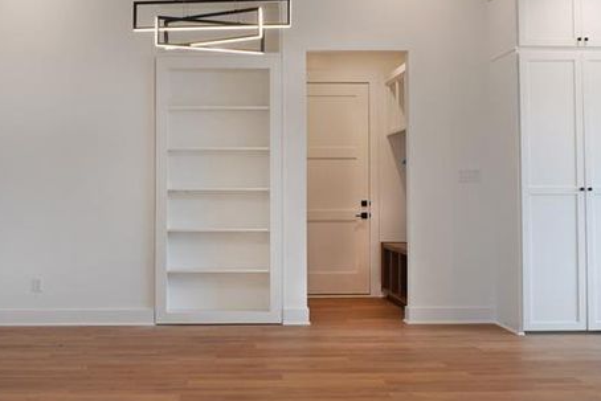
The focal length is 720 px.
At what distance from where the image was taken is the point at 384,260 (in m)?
8.51

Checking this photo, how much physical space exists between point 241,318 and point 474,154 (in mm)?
2651

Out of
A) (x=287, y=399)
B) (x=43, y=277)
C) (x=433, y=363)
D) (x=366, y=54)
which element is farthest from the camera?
(x=366, y=54)

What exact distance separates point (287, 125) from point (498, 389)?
10.2 feet

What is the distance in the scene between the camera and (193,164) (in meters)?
6.79

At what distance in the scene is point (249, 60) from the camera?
6.62m

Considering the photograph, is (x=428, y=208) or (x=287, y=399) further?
(x=428, y=208)

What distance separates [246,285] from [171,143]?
1519 millimetres

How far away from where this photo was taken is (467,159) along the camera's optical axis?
686cm

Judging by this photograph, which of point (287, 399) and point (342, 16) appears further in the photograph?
point (342, 16)

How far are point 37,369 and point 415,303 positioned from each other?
138 inches

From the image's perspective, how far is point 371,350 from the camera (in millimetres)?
5559

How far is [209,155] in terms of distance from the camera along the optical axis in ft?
22.4

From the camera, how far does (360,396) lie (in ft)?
13.9

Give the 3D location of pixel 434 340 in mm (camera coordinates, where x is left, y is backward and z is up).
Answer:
(-1067, -5961, -1127)

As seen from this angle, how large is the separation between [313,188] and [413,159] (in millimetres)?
2084

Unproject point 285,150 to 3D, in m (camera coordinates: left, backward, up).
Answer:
(0.15, -6.61, 0.47)

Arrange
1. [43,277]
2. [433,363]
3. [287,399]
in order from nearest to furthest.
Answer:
[287,399]
[433,363]
[43,277]

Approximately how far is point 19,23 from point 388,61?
170 inches

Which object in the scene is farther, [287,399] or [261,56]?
[261,56]

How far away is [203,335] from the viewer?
6.01m

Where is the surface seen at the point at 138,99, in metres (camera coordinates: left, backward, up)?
(1.50, -6.44, 0.93)

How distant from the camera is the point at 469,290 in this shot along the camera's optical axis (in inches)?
270
